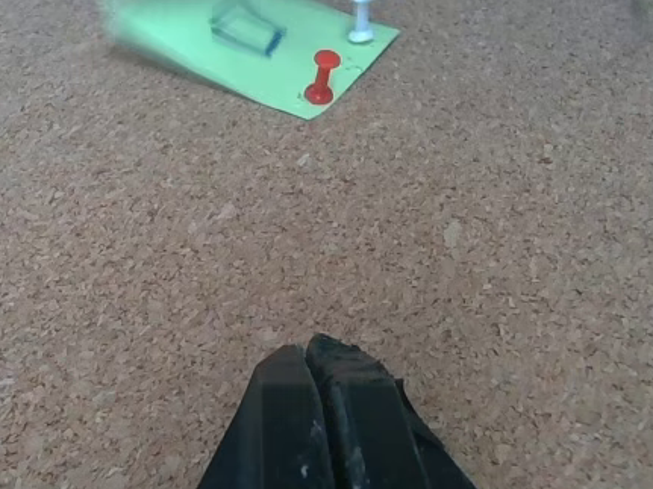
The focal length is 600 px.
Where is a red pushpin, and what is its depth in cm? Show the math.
Pixel: (320, 82)
Opposite edges: (316, 105), (328, 49)
Size in pixels = sqrt((328 - 316)**2 + (105 - 49)**2) = 57 px
Actual size ~ 1.5 cm
Distance = focal length * actual size / size in pixels = 600 * 1.5 / 57 = 15.8 cm
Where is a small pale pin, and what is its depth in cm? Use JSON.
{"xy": [362, 14], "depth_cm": 18.0}
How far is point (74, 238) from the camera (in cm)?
13.1
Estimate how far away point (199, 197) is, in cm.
13.8
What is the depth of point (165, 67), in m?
0.175
